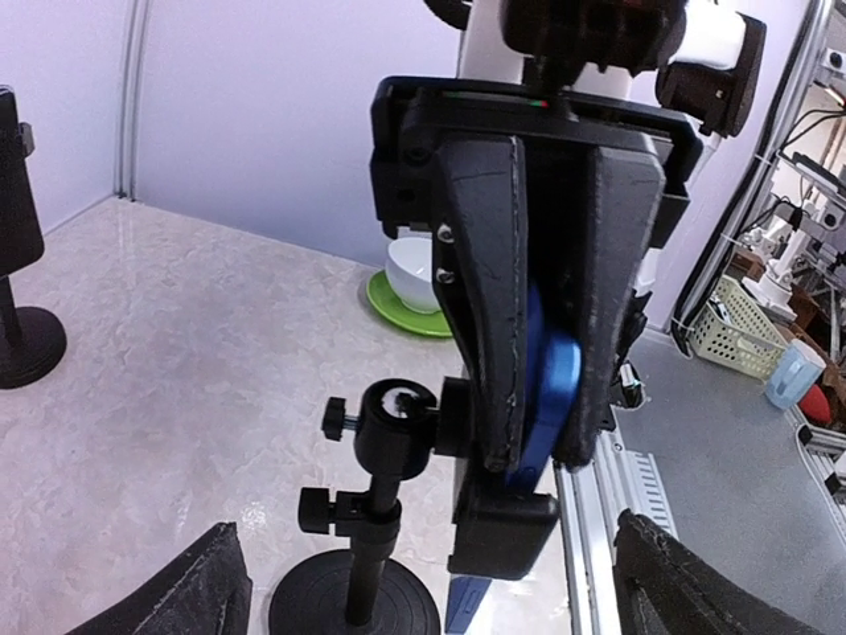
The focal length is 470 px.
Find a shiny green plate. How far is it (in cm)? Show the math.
Pixel: (386, 298)
Edges: (367, 283), (445, 338)
Span in pixels = sqrt((445 - 367)^2 + (338 - 283)^2) = 95 px
True span ≈ 12.3 cm
Distance = focal length * true span / span in pixels = 470 * 12.3 / 95 = 60.9 cm
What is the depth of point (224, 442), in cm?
35.4
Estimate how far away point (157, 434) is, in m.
0.34
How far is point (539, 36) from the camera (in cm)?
8.1
